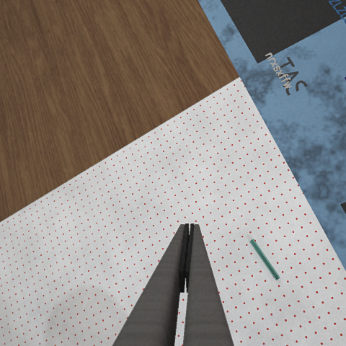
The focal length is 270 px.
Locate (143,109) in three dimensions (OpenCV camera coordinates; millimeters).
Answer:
(-114, -253, 1106)

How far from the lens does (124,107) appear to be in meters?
1.146

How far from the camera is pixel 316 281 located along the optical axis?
0.211 m

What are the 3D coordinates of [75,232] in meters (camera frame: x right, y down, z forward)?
(-0.105, 0.066, 0.314)

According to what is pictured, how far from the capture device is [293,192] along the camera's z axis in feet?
0.770

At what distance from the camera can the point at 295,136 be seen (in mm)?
245

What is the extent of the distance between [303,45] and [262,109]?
8.1 centimetres

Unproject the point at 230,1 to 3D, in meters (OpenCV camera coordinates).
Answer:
(0.068, -0.203, 0.312)

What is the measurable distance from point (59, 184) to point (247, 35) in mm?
1050

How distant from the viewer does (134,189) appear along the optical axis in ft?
0.982

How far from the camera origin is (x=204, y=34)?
3.563 ft

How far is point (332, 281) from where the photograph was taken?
0.206 metres

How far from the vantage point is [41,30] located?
146.7cm

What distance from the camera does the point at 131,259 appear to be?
28.1 cm
